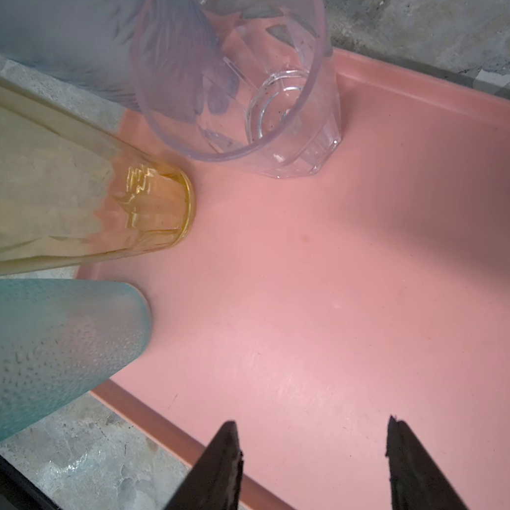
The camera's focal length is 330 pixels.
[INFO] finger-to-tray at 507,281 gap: 6 inches
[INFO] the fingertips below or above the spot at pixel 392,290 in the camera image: below
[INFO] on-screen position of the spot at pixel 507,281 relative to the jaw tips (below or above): above
